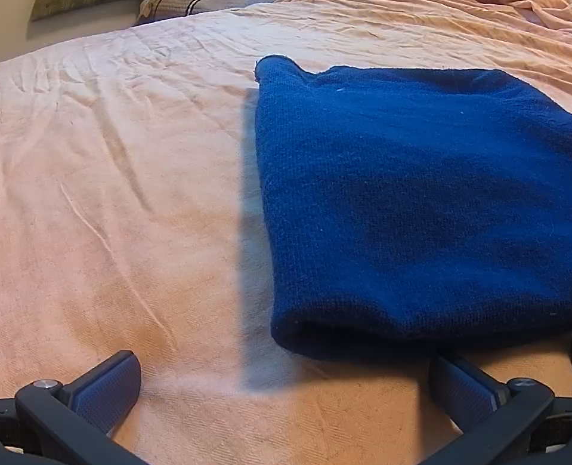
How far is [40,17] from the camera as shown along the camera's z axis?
3.850 feet

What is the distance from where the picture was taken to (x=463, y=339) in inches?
5.59

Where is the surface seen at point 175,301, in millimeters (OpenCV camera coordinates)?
(-42, 25, 163)

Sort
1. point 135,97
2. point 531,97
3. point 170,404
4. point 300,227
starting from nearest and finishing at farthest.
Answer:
point 170,404 → point 300,227 → point 531,97 → point 135,97

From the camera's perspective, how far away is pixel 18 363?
0.131 meters

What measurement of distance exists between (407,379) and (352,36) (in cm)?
52.9

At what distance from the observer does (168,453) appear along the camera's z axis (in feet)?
0.373

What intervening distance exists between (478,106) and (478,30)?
51.3 cm

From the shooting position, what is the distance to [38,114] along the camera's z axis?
331 millimetres

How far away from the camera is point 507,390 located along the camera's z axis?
3.63 inches

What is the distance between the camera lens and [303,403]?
12.9cm

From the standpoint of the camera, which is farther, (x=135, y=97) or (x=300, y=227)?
(x=135, y=97)

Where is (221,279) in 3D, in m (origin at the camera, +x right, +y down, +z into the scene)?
(-0.025, 0.018, 0.173)

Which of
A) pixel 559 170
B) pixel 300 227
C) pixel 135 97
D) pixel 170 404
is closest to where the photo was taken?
pixel 170 404

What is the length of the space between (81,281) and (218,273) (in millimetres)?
57

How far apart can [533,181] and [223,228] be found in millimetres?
146

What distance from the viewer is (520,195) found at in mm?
178

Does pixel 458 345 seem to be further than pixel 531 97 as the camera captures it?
No

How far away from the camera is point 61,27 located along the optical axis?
4.091 ft

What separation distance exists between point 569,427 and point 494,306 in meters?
0.059

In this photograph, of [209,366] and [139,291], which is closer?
[209,366]

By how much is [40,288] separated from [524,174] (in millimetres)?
220

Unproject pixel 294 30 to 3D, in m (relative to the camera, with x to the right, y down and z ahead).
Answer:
(0.012, -0.283, 0.581)
